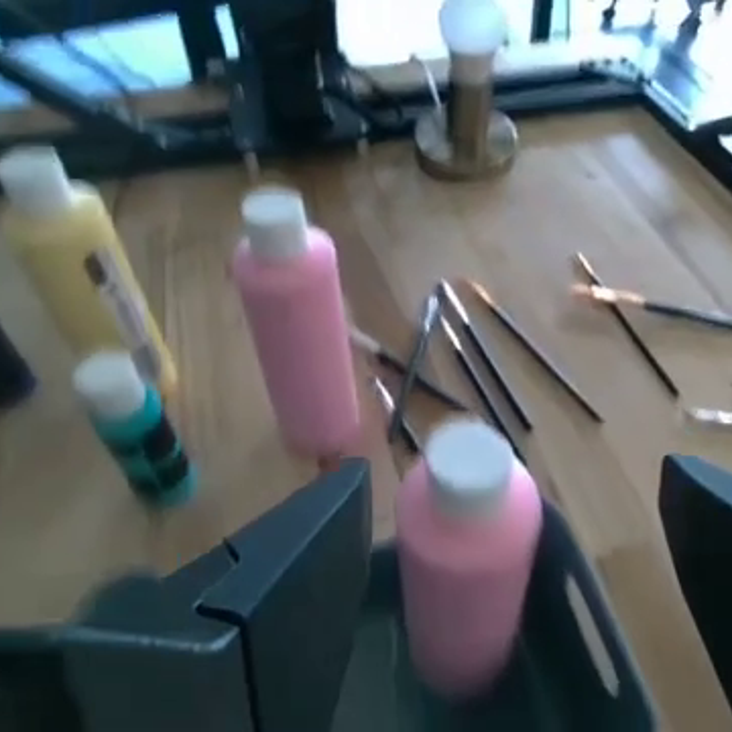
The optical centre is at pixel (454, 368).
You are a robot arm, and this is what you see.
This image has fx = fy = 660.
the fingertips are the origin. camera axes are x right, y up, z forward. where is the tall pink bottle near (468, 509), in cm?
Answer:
(-1.0, -2.5, 8.9)
